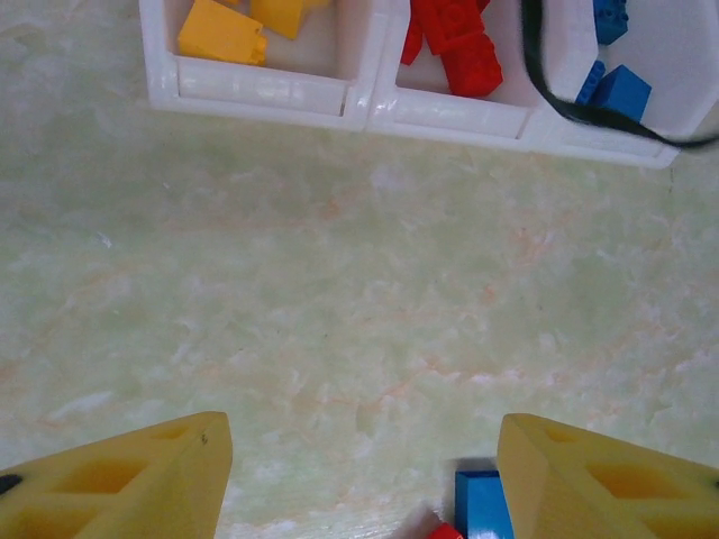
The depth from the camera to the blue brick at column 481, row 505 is 26.2 centimetres.
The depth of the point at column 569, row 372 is 31.3 centimetres.
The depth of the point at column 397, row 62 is 24.4 centimetres.
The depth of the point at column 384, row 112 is 26.3 centimetres.
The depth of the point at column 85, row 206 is 24.4 centimetres.
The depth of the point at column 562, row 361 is 31.3 centimetres.
